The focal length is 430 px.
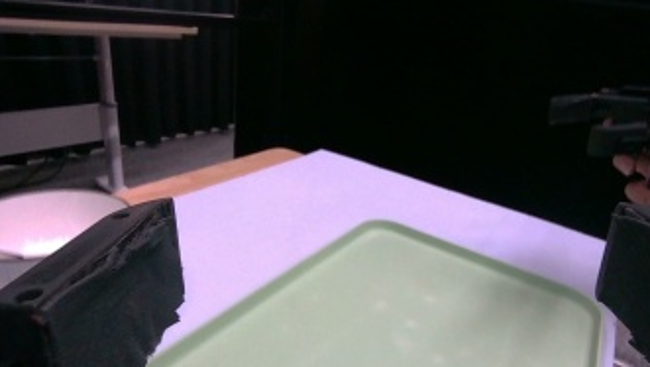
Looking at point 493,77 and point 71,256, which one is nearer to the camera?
point 71,256

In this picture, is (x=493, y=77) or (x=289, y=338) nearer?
(x=289, y=338)

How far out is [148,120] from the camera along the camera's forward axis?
247.5 cm

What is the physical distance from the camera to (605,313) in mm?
388

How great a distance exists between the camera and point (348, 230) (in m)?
0.520

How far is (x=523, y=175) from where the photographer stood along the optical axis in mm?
1197

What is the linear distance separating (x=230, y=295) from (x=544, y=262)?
1.188ft

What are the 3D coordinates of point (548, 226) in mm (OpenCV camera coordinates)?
(316, 61, 580)

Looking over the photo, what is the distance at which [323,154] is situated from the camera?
781 mm

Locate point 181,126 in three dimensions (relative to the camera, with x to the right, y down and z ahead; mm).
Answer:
(-870, -345, 2672)

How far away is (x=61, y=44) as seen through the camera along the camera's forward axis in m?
1.978

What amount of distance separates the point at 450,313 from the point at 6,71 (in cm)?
210.6

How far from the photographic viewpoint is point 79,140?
1.807m

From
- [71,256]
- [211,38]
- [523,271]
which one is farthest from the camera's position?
[211,38]

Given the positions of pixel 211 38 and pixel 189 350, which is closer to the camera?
pixel 189 350

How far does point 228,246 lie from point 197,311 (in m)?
0.109

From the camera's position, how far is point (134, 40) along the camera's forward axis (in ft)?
7.445

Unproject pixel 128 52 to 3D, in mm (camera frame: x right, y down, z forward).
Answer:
(-1002, -673, 2267)

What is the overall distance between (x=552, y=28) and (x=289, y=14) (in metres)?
0.899

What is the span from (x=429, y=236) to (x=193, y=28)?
1261mm

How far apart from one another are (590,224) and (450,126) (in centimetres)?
48.8

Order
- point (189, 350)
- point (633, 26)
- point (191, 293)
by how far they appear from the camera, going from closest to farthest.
point (189, 350) → point (191, 293) → point (633, 26)

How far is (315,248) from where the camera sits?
0.473 meters
